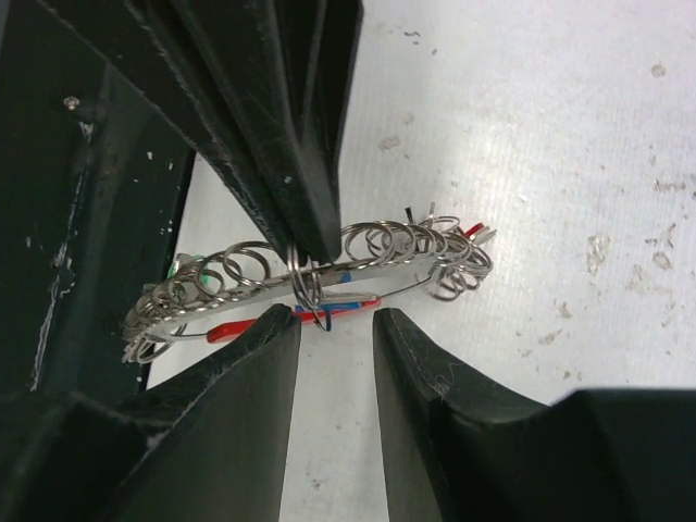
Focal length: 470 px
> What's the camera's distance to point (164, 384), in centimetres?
Around 8.6 cm.
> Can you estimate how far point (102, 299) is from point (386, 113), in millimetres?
I'd say 195 mm.
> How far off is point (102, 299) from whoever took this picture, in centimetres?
Around 27.3 cm.
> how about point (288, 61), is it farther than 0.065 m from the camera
Yes
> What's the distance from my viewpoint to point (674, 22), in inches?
I'd say 9.7 in.
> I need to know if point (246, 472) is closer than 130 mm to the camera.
Yes
